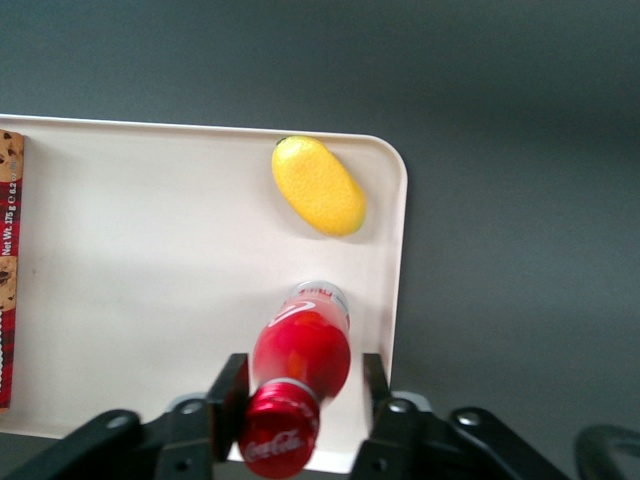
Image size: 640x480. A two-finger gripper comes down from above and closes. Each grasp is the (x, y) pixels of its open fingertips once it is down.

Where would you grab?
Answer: [[287, 221], [352, 159]]

